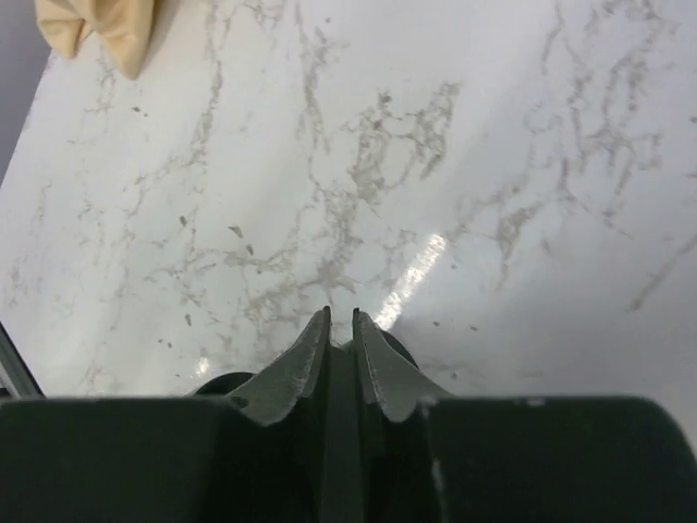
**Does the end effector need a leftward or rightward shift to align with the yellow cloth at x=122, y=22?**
left

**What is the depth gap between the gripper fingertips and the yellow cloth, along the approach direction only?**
31.8 cm

